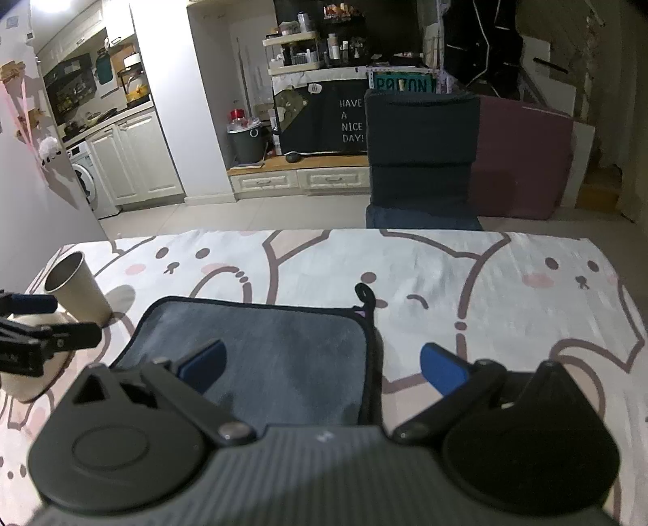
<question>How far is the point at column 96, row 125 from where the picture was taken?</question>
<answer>Roughly 177 cm.</answer>
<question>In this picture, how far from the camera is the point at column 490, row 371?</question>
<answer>About 8 cm from the camera.</answer>
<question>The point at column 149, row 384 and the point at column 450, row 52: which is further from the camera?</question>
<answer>It would be the point at column 450, row 52.</answer>
